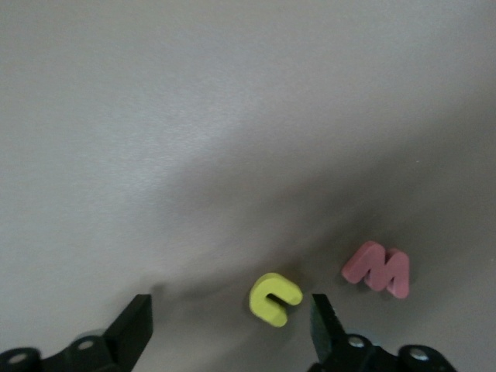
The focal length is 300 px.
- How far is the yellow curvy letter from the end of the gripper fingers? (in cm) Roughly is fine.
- 2 centimeters.
